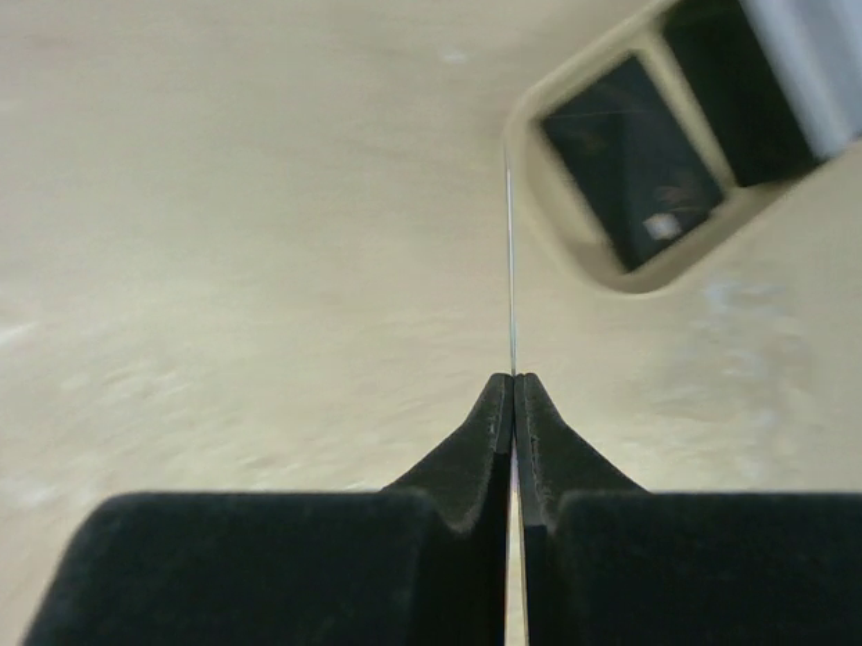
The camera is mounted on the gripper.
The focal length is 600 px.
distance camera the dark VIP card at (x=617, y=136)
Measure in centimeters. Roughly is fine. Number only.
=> 29
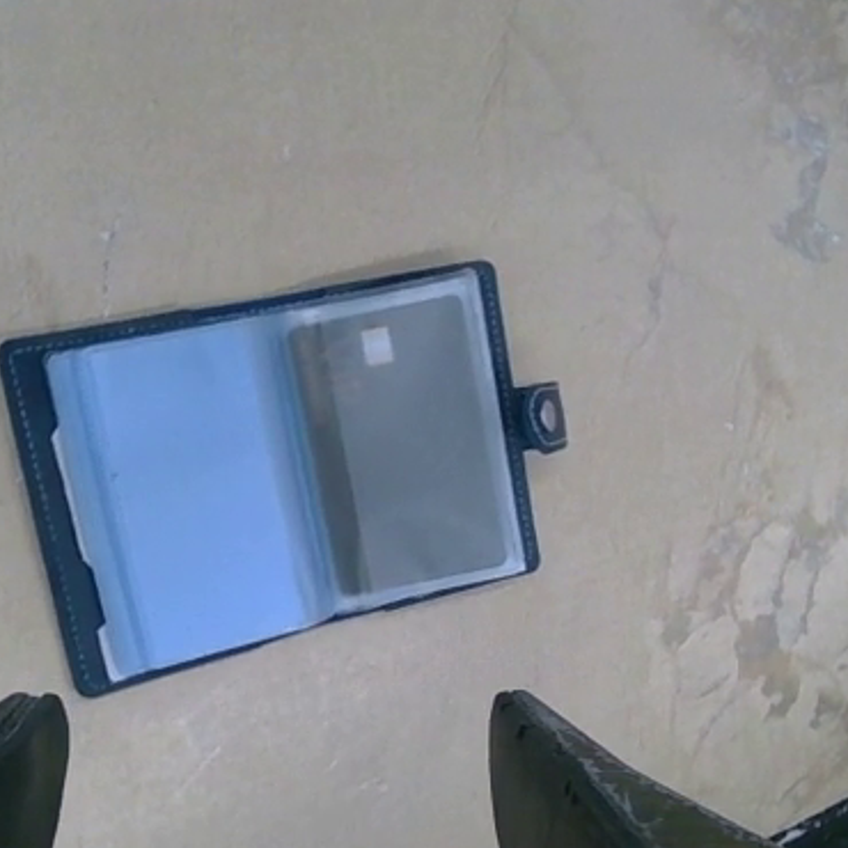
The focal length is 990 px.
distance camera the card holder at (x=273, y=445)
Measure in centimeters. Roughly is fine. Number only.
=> 29
